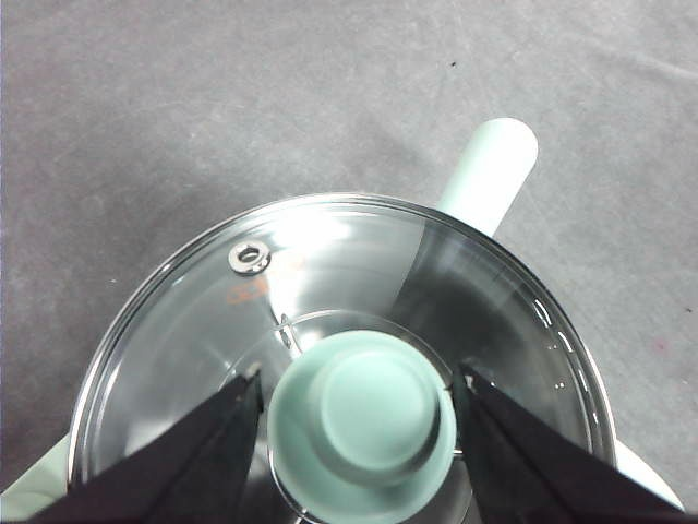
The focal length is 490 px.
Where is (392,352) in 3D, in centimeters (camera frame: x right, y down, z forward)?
(0.8, 2.1, 11.6)

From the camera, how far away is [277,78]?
377 millimetres

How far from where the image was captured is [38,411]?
0.271 m

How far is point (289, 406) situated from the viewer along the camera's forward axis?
0.399 feet

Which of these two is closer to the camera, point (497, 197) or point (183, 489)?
point (183, 489)

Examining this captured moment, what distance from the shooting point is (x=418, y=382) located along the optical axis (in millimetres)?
113

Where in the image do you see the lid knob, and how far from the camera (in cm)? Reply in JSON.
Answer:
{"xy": [361, 420], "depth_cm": 10.8}

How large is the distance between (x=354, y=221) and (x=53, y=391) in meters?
0.213

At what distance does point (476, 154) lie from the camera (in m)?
0.225

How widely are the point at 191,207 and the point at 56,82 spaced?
143 millimetres

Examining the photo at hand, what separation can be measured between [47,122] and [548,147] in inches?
14.17

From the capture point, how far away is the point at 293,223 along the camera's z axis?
16.9 centimetres

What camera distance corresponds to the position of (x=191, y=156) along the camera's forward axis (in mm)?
342

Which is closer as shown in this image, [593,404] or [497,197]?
[593,404]

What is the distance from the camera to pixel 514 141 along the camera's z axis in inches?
8.87

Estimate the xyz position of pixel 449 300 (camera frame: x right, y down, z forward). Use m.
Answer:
(0.033, 0.014, 0.178)

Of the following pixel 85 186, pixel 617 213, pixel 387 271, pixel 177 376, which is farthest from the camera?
pixel 617 213

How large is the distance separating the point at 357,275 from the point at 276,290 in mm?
29
